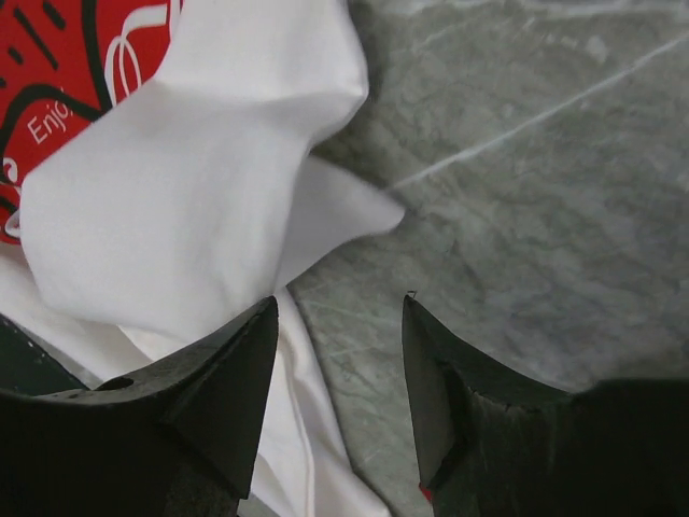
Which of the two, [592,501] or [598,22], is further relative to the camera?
[598,22]

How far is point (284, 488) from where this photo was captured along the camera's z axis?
0.268 metres

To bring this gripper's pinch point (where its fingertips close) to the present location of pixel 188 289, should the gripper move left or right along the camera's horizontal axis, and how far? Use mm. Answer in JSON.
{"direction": "left", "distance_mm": 57}

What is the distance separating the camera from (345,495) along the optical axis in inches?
10.68

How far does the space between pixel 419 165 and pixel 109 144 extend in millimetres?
126

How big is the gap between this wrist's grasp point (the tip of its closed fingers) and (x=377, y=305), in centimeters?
7.1

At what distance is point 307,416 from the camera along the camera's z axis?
0.248 metres

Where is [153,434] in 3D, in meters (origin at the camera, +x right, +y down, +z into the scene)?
(-0.028, 0.025, 0.059)

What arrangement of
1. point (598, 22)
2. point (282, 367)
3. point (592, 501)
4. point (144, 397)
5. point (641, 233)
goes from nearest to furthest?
point (592, 501), point (144, 397), point (598, 22), point (641, 233), point (282, 367)

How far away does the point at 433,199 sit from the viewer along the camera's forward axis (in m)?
0.185

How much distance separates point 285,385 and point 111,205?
13.0cm

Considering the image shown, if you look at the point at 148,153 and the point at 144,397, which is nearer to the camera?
the point at 144,397

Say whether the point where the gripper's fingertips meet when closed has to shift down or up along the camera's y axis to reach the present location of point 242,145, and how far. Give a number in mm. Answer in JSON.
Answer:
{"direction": "up", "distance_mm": 57}

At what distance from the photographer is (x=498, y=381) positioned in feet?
0.255

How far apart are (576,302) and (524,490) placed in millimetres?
155

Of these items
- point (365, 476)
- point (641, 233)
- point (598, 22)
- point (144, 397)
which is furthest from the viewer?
point (365, 476)

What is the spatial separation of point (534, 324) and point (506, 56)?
116 millimetres

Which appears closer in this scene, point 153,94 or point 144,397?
point 144,397

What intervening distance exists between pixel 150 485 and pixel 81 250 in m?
0.139

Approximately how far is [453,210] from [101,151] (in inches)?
5.74

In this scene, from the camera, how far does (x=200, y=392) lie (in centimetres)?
7.6

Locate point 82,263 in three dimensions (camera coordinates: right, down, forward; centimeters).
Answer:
(-11.1, 0.3, 17.2)

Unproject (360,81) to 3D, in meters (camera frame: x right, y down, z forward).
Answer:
(0.003, -0.069, 0.166)

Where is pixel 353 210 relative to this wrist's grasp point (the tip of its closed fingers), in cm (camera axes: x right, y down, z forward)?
(0.6, -3.8, 3.2)

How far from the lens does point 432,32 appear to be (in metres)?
0.159

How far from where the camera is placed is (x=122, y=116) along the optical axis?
0.175 meters

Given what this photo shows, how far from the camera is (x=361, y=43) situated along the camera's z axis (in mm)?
169
